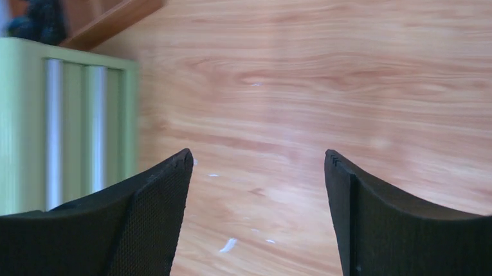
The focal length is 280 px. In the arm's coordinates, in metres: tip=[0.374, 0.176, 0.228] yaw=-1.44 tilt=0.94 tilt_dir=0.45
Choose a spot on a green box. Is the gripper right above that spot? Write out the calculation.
Green box: at (65, 122)
Spot straight below the gripper: (332, 138)
Error right in the picture ≈ -0.355 m
Error up in the picture ≈ 0.020 m
Picture right, in the arm's axes = (cos(yaw), sin(yaw)) = (cos(-1.44), sin(-1.44)) = (0.130, -0.991)
Picture up, in the arm's axes = (-sin(yaw), cos(yaw)) = (0.991, 0.130)
Move = error right × picture right + error up × picture up = -0.355 × (0.130, -0.991) + 0.020 × (0.991, 0.130) = (-0.026, 0.354) m
Goal = tip + move = (0.374, 0.176) + (-0.026, 0.354) = (0.348, 0.530) m
Length of the move = √((-0.026)² + 0.354²) = 0.355 m
Lined up (within 0.02 m)? 0.355 ≥ 0.02, so no
